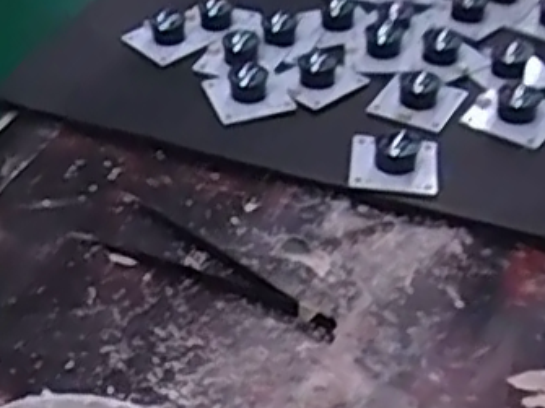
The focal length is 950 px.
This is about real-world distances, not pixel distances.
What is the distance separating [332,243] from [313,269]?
0.063ft

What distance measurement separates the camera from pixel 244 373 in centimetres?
39.3

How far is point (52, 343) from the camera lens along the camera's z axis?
0.399m

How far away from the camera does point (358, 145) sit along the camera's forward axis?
0.502 meters

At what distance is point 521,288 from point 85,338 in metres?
0.196

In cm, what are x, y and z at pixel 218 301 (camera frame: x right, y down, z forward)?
(-2.4, 4.4, 42.1)

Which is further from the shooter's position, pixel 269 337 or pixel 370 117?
pixel 370 117

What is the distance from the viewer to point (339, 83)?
0.551m

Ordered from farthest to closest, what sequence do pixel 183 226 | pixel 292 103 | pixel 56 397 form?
pixel 292 103 > pixel 183 226 > pixel 56 397

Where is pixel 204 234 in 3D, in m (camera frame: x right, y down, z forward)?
(-0.033, 0.015, 0.458)

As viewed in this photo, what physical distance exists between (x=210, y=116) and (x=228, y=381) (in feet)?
0.609

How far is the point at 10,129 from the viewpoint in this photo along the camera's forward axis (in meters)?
0.522

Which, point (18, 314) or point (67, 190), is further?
point (67, 190)

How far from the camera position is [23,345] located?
0.396 metres

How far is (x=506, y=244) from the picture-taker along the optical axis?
1.492 ft

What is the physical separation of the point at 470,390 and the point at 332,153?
0.523 feet

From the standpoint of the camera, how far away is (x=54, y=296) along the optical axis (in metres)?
0.419

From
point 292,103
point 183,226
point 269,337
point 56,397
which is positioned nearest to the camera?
point 56,397

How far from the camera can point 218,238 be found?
1.495 feet

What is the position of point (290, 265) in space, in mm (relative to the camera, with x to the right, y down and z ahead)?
(8, 29, 442)

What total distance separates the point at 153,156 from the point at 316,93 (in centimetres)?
10.0

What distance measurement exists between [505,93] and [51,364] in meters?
0.287

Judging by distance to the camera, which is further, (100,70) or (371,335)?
(100,70)
